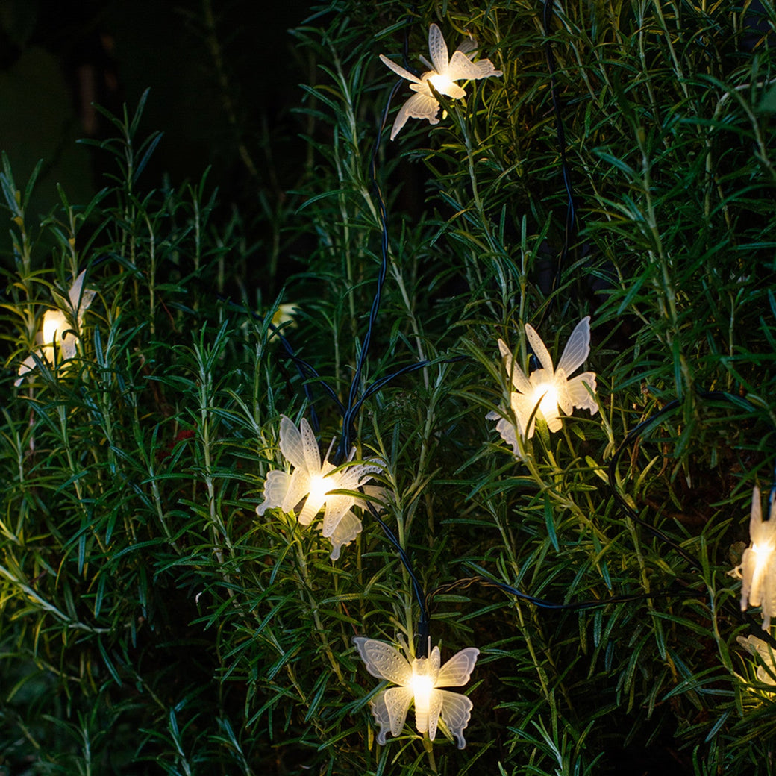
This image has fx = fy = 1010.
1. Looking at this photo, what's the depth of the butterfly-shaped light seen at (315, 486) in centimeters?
65.5 cm
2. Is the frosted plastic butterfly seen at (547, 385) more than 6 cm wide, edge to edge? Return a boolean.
true
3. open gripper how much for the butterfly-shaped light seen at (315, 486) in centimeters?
9.1 cm
